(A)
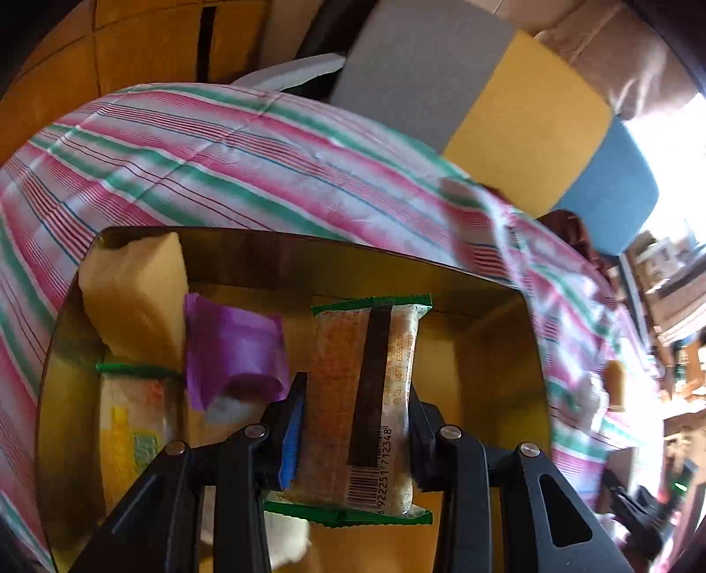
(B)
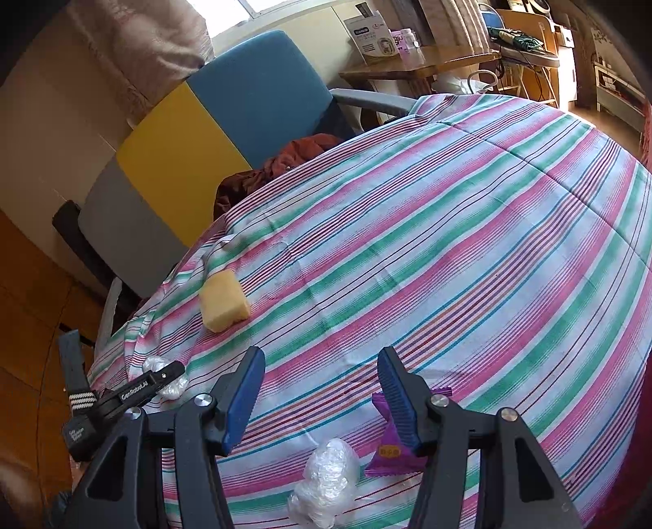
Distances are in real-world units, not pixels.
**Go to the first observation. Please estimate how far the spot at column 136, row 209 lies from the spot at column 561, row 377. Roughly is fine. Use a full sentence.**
A straight line from the spot at column 136, row 209 to the spot at column 561, row 377 would be 43 centimetres long.

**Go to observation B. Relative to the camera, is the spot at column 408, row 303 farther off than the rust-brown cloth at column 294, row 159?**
No

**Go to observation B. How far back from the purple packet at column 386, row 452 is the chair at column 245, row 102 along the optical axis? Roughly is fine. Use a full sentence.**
From the camera, the chair at column 245, row 102 is more distant than the purple packet at column 386, row 452 by 50 centimetres.

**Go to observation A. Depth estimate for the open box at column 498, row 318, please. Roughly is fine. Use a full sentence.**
The estimated depth of the open box at column 498, row 318 from the camera is 18 centimetres.

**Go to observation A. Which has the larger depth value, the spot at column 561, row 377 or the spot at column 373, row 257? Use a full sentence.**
Of the spot at column 561, row 377 and the spot at column 373, row 257, the more distant from the viewpoint is the spot at column 561, row 377.

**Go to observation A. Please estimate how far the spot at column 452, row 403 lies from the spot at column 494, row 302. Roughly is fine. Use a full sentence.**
In the real scene, the spot at column 452, row 403 and the spot at column 494, row 302 are separated by 8 centimetres, point to point.

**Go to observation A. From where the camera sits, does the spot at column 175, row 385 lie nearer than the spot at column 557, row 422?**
Yes

